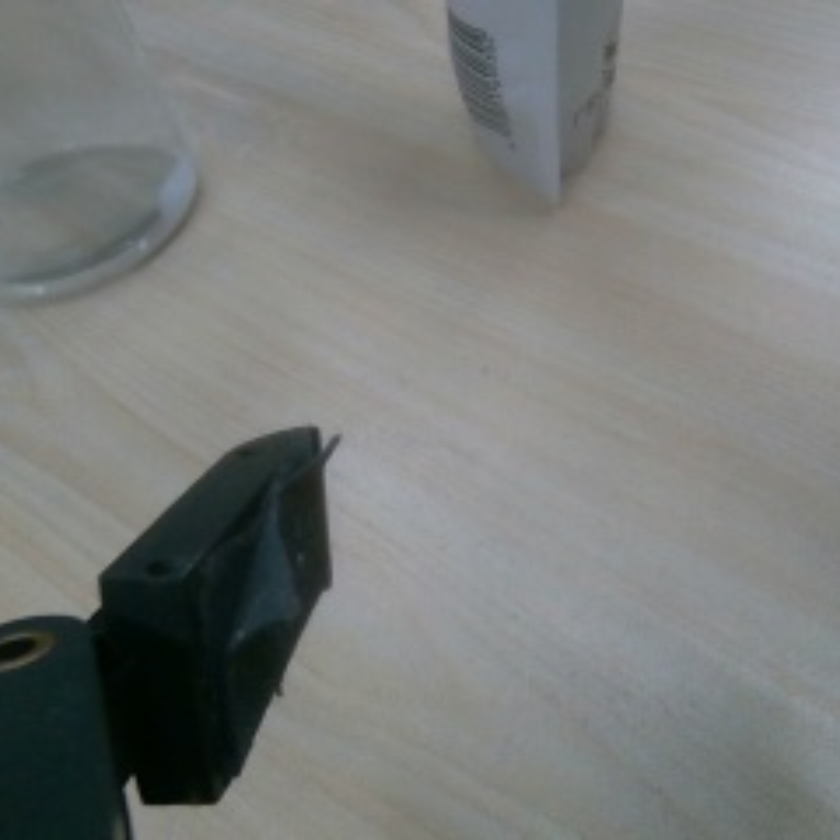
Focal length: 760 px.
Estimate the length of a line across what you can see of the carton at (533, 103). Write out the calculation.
Real size ≈ 4.0 cm
Edge pixels: (463, 103), (610, 103)
Size in pixels = 610 − 463 = 147 px
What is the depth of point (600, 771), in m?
0.122
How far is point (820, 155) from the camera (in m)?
0.219
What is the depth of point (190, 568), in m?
0.064
